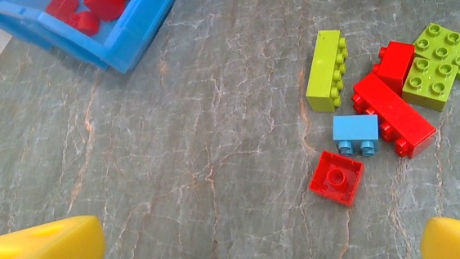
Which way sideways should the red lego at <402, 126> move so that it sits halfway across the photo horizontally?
Left.

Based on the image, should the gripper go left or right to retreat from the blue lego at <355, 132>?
Left.

